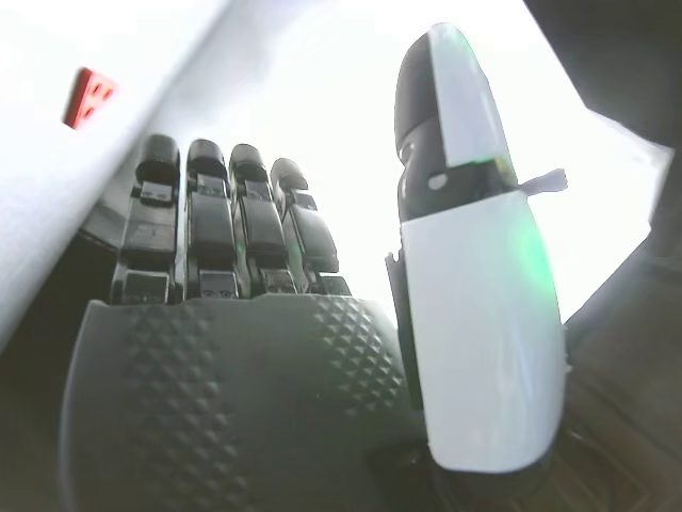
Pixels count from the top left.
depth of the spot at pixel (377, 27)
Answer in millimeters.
Roughly 469 mm
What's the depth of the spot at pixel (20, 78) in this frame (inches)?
Roughly 7.5 in
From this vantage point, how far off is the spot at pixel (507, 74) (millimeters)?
Roughly 533 mm
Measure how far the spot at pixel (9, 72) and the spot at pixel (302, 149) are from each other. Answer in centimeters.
Roughly 36.2 cm
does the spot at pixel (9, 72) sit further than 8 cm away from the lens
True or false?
True
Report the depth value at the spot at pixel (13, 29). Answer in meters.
Roughly 0.164 m
